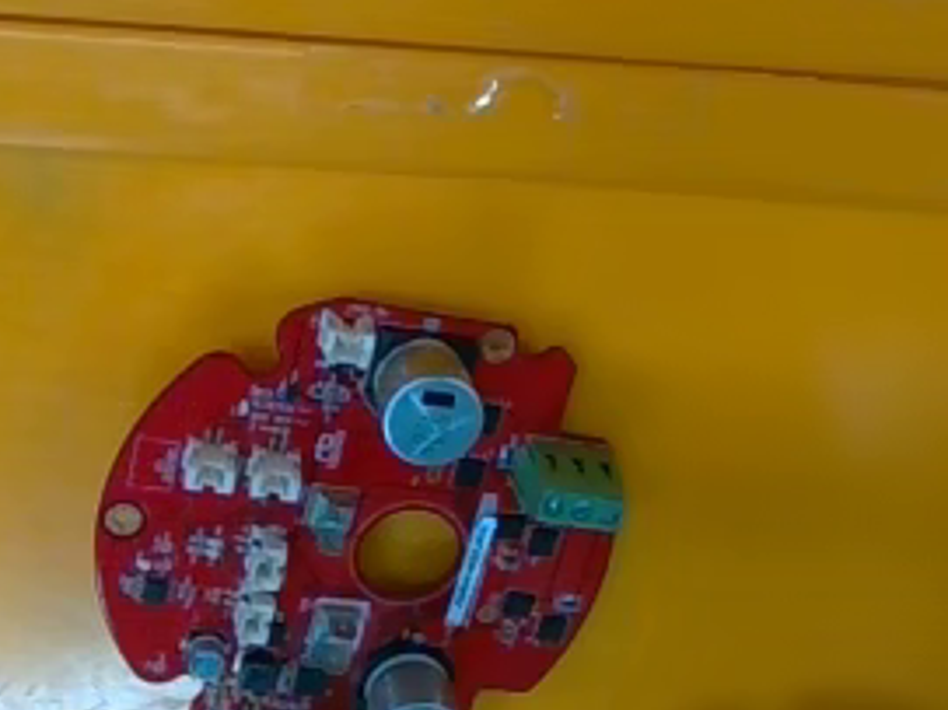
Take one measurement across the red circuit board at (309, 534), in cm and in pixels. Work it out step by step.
Real size: about 7.3 cm
Edges: (100, 578), (511, 493)
Apparent size = sqrt((511 - 100)^2 + (578 - 493)^2) = 420 px
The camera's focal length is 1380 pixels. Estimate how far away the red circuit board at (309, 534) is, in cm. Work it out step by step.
Distance = focal length * real size / apparent size = 1380 * 7.3 / 420 = 24.0 cm
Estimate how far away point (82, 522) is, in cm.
25.0
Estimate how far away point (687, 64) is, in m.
0.160
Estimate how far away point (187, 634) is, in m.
0.242
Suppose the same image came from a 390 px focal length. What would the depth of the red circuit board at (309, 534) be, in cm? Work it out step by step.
Distance = focal length * real size / apparent size = 390 * 7.3 / 420 = 6.8 cm
